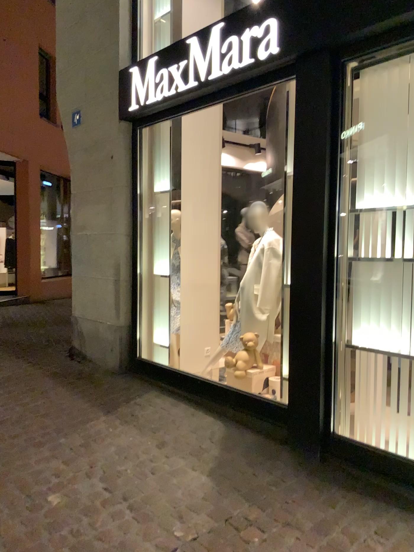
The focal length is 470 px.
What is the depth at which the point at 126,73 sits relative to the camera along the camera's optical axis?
4.26 meters

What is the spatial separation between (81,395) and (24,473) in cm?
125

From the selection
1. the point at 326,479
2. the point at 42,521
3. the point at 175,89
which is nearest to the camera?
the point at 42,521

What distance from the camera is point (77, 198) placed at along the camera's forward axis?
14.6 feet

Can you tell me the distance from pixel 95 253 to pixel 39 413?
1.55m

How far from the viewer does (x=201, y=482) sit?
2628mm

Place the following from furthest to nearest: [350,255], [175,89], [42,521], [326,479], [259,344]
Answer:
[259,344] → [175,89] → [350,255] → [326,479] → [42,521]

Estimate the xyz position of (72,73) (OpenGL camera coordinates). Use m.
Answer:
(-1.28, 1.93, -4.49)

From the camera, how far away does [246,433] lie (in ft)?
10.8

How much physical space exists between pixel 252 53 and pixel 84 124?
1971 millimetres

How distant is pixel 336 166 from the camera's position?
292cm

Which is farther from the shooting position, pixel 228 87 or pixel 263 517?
pixel 228 87

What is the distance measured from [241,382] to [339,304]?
1299mm

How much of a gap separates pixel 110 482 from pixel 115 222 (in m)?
2.49

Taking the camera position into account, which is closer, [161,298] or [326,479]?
[326,479]

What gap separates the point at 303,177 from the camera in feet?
9.45

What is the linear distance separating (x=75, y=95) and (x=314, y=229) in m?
2.86

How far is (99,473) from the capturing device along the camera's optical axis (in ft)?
8.78

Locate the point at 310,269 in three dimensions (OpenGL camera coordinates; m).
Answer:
(0.63, 0.04, -2.89)

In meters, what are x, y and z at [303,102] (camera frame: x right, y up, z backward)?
(0.59, 1.05, -2.85)

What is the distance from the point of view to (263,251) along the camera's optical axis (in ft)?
13.5

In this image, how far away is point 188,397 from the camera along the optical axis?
3900 millimetres

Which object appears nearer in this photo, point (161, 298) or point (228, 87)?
point (228, 87)
